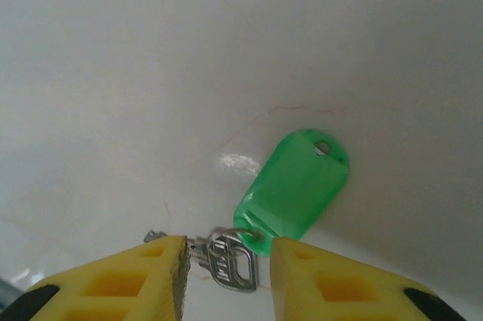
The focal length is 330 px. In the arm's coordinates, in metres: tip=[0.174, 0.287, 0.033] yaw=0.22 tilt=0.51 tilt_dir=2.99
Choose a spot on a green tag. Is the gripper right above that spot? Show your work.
Green tag: at (304, 174)
Going straight down, the gripper lands at: (254, 223)
Error right in the image ~ 0.015 m
Error up in the image ~ 0.020 m
Image right, in the arm's axes = (cos(yaw), sin(yaw)) = (cos(0.22), sin(0.22)) = (0.976, 0.218)
Image up, in the arm's axes = (-sin(yaw), cos(yaw)) = (-0.218, 0.976)
Move = error right * image right + error up * image up = 0.015 * (0.976, 0.218) + 0.020 * (-0.218, 0.976) = (0.010, 0.023) m
New position = tip + move = (0.174, 0.287) + (0.010, 0.023) = (0.184, 0.310) m
Length of the move = sqrt(0.010**2 + 0.023**2) = 0.025 m
Lined up (within 0.02 m)? 0.025 >= 0.02, so no
